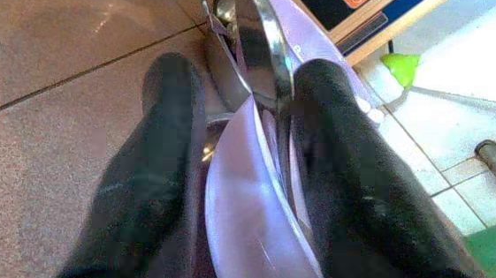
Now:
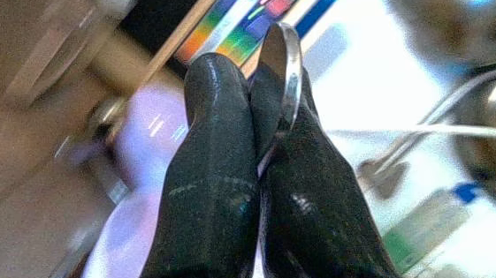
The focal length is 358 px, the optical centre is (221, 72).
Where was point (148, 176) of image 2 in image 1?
hidden
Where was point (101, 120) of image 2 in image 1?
[223, 10]
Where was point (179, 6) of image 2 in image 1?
out of view
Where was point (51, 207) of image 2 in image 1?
hidden
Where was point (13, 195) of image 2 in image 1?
[137, 55]
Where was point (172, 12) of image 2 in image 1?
out of view
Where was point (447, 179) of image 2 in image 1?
out of view
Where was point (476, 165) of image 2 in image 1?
out of view
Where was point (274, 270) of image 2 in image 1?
on the gripper
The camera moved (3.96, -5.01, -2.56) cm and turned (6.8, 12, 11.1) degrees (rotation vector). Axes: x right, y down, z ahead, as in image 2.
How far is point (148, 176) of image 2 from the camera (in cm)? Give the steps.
Same point in image 1: hidden, so can't triangulate
Depth ≈ 26.6 cm
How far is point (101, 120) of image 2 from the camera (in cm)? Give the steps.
Same point in image 1: (223, 10)
Lens distortion: small
Without the rotation = (223, 10) rotated by (-6.8, -12, -11.1) degrees = (140, 60)
Shift in y = 60 - 120 = -60 px
Pixels from centre = 60 - 72 = -12 px
Depth = (focal length · move down - pixels from centre · move ahead) / shift = (358 · (-5.01) - (-12) · (-2.56)) / (-60) = (-1793.58 - 30.72) / (-60) = -1824.3 / (-60) = 30.4 cm
